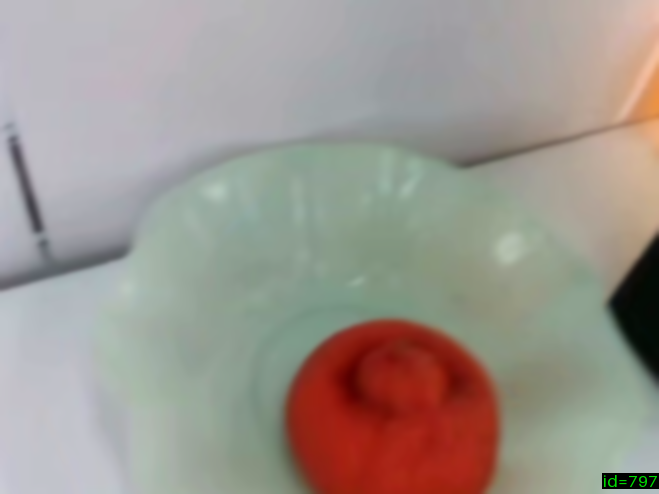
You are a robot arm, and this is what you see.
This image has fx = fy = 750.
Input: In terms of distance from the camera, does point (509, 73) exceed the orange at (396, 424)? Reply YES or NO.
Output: YES
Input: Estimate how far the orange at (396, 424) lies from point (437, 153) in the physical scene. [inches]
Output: The actual distance between point (437, 153) and the orange at (396, 424) is close to 7.8 inches.
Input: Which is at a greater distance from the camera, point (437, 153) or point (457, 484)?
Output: Comparing point (457, 484) and point (437, 153), the more distant object is point (437, 153).
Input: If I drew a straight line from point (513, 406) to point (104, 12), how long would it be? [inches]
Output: Taking depth into account, point (513, 406) and point (104, 12) are 9.3 inches apart.
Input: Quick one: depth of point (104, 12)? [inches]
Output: Point (104, 12) sits 10.9 inches from the camera.
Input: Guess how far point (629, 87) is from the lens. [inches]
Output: Looking through the camera, point (629, 87) is about 18.3 inches away.
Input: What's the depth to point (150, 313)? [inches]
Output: In camera coordinates, point (150, 313) has a depth of 12.8 inches.
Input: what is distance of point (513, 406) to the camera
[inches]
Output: The estimated depth of point (513, 406) from the camera is 13.3 inches.
